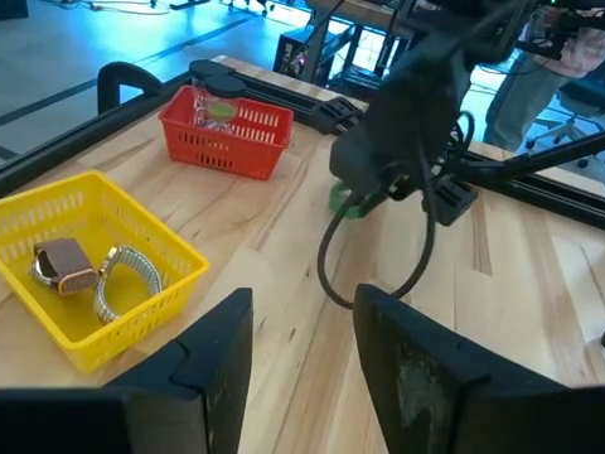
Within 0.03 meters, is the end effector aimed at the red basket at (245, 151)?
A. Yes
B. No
B
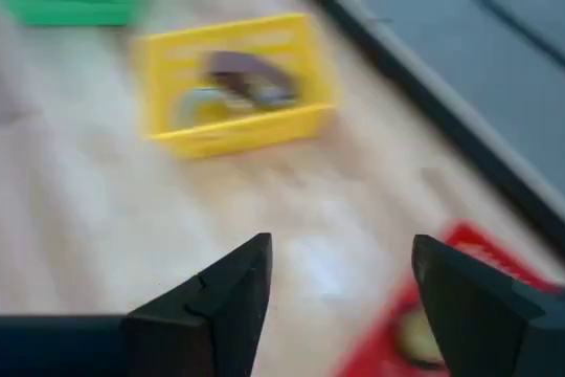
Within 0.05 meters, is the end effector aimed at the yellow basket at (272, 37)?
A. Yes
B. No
B
